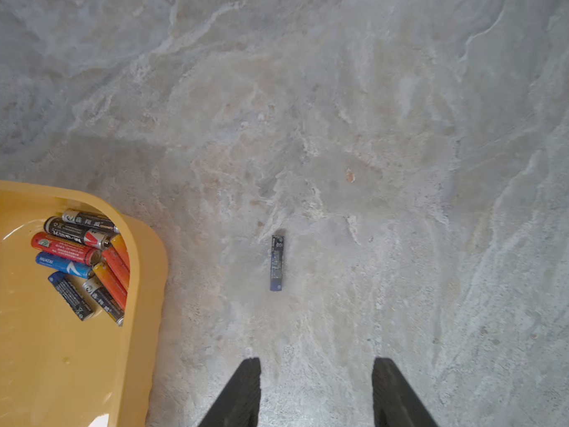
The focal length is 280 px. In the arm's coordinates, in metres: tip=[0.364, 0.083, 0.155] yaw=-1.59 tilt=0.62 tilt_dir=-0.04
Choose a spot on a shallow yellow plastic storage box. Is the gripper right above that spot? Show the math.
Shallow yellow plastic storage box: at (35, 376)
Going straight down, the gripper lands at: (314, 301)
Error right in the image: about -0.228 m
Error up in the image: about -0.056 m
Image right, in the arm's axes = (cos(yaw), sin(yaw)) = (cos(-1.59), sin(-1.59)) = (-0.019, -1.000)
Image up, in the arm's axes = (-sin(yaw), cos(yaw)) = (1.000, -0.019)
Move = error right * image right + error up * image up = -0.228 * (-0.019, -1.000) + (-0.056) * (1.000, -0.019) = (-0.052, 0.229) m
Goal = tip + move = (0.364, 0.083) + (-0.052, 0.229) = (0.312, 0.312) m
Distance to move = sqrt((-0.052)^2 + 0.229^2) = 0.235 m
Lined up (within 0.02 m)? 0.235 >= 0.02, so no
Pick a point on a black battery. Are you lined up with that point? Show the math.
Black battery: at (276, 262)
Going straight down, the gripper lands at: (314, 301)
Error right in the image: about -0.033 m
Error up in the image: about 0.030 m
Image right, in the arm's axes = (cos(yaw), sin(yaw)) = (cos(-1.59), sin(-1.59)) = (-0.019, -1.000)
Image up, in the arm's axes = (-sin(yaw), cos(yaw)) = (1.000, -0.019)
Move = error right * image right + error up * image up = -0.033 * (-0.019, -1.000) + 0.030 * (1.000, -0.019) = (0.031, 0.032) m
Goal = tip + move = (0.364, 0.083) + (0.031, 0.032) = (0.395, 0.115) m
Distance to move = sqrt(0.031^2 + 0.032^2) = 0.045 m
Lined up (within 0.02 m)? 0.045 >= 0.02, so no
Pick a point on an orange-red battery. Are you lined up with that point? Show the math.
Orange-red battery: at (46, 243)
Going straight down, the gripper lands at: (314, 301)
Error right in the image: about -0.218 m
Error up in the image: about 0.044 m
Image right, in the arm's axes = (cos(yaw), sin(yaw)) = (cos(-1.59), sin(-1.59)) = (-0.019, -1.000)
Image up, in the arm's axes = (-sin(yaw), cos(yaw)) = (1.000, -0.019)
Move = error right * image right + error up * image up = -0.218 * (-0.019, -1.000) + 0.044 * (1.000, -0.019) = (0.048, 0.217) m
Goal = tip + move = (0.364, 0.083) + (0.048, 0.217) = (0.412, 0.300) m
Distance to move = sqrt(0.048^2 + 0.217^2) = 0.222 m
Lined up (within 0.02 m)? 0.222 >= 0.02, so no
